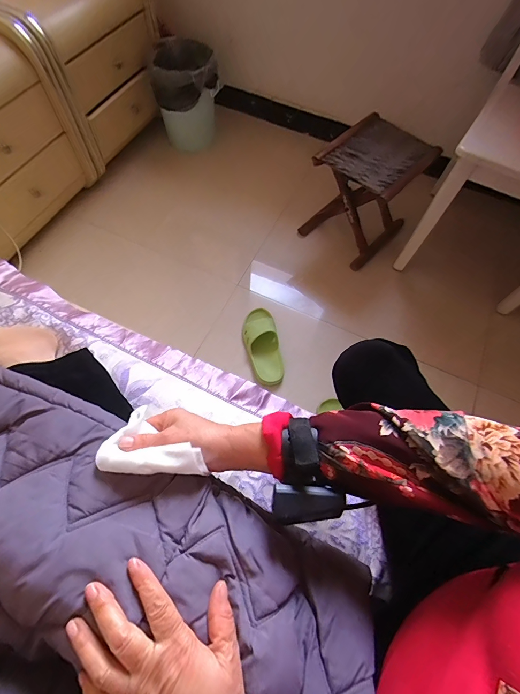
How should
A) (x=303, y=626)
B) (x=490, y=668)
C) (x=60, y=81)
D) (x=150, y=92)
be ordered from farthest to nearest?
(x=150, y=92) > (x=60, y=81) > (x=303, y=626) > (x=490, y=668)

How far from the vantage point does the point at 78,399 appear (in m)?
0.42

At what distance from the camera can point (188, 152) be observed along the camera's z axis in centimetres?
136.1

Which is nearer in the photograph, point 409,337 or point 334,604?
point 334,604

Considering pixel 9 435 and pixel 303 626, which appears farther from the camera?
pixel 9 435

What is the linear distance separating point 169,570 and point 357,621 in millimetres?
185

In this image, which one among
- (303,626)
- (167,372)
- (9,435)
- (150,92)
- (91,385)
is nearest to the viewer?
(303,626)

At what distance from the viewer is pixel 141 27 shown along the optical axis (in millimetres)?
1057

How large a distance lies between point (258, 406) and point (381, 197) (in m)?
0.66

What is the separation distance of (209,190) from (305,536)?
1.47m

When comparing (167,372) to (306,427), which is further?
(167,372)

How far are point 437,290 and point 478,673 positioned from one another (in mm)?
1146

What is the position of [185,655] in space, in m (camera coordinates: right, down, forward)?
(-0.057, 0.238, 0.258)

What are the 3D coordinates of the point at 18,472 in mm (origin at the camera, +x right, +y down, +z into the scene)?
(-259, 134, 360)

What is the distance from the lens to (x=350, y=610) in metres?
0.32

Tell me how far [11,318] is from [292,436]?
518mm

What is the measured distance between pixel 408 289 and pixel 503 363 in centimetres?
46.4

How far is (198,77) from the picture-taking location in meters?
1.10

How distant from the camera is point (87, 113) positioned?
3.347 ft

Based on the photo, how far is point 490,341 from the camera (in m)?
1.20

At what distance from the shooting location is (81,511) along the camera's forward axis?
1.042 ft

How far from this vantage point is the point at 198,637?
27.6 centimetres

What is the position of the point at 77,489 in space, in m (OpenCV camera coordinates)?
(-0.182, 0.142, 0.332)
